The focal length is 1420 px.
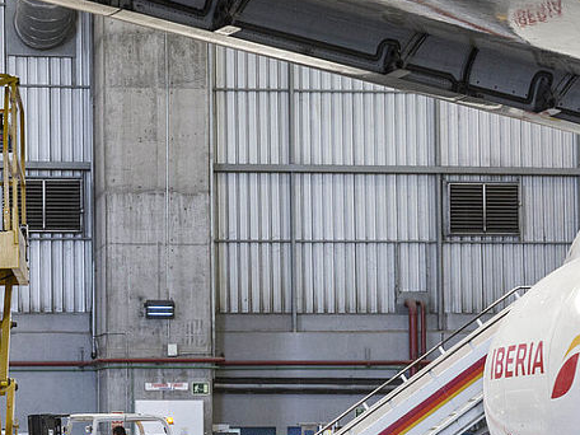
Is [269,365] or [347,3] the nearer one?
[347,3]

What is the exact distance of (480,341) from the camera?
68.6 feet

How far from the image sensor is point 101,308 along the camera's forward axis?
30.8 m

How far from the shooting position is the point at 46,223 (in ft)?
103

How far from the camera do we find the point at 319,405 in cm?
3206

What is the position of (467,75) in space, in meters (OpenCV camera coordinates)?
(0.83, -0.66, 6.80)

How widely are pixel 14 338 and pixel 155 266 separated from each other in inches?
143

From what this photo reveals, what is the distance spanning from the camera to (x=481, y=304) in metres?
33.1

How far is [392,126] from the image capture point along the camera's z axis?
109 ft

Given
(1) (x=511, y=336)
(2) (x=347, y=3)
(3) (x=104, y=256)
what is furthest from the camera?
(3) (x=104, y=256)

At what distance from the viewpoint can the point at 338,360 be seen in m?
32.1

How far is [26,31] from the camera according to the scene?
31030mm

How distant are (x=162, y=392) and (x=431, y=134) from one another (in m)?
8.77

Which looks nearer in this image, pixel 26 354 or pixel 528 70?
pixel 528 70

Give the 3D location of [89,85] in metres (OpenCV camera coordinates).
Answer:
(-4.50, -2.97, 31.85)

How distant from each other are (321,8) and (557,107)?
147cm

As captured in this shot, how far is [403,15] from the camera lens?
6.35 meters

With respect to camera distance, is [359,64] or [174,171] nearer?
[359,64]

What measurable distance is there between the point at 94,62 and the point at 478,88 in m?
25.5

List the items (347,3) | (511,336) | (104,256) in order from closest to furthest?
(347,3) → (511,336) → (104,256)

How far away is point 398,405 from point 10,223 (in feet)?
37.2

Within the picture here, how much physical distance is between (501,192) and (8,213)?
77.7 ft

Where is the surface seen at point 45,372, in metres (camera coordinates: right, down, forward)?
(-5.40, 3.42, 31.11)
